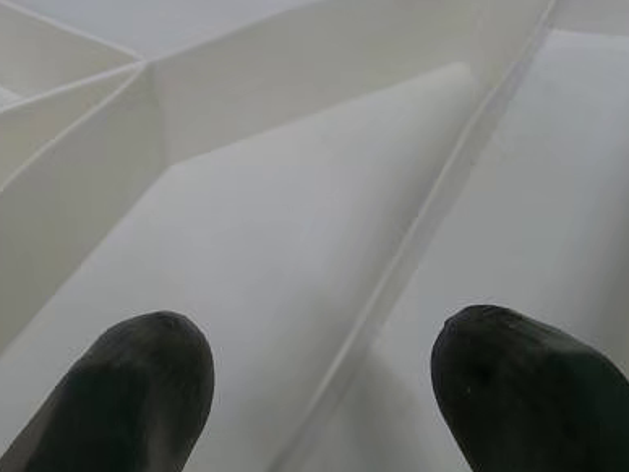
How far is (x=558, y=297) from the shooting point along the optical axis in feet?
0.526

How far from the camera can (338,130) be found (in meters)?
0.192

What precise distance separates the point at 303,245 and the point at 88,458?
113mm

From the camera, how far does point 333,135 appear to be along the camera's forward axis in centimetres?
19.0

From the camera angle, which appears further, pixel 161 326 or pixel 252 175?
pixel 252 175

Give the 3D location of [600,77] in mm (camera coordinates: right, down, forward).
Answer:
(82, -45, 199)

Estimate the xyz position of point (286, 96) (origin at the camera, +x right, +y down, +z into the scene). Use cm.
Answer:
(-0.8, -3.7, 18.3)

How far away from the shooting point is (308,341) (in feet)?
0.488

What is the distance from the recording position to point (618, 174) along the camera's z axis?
0.178 metres

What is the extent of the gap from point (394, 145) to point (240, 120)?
0.143 feet

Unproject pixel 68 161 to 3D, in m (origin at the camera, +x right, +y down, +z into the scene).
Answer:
(-0.056, -0.017, 0.147)

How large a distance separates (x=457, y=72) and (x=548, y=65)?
0.026m

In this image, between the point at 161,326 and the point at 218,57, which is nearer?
the point at 161,326

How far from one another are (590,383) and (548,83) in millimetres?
144

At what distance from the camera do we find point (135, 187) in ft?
0.571

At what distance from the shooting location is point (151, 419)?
69 mm

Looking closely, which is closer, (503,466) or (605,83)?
(503,466)

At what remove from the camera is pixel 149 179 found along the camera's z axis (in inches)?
7.03

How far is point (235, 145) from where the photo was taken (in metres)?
0.187

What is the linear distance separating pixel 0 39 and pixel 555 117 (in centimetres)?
15.9
